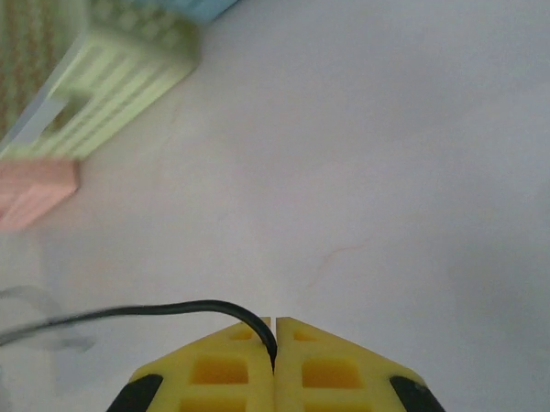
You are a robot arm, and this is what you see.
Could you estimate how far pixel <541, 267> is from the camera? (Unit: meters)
The depth is 0.13 meters.
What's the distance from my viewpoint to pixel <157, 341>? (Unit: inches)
12 inches from the camera.
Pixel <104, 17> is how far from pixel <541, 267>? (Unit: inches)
The distance is about 9 inches.
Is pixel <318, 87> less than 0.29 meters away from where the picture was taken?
yes
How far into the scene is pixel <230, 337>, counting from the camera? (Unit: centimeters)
Depth: 8 centimeters.
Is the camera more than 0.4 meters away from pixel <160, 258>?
no
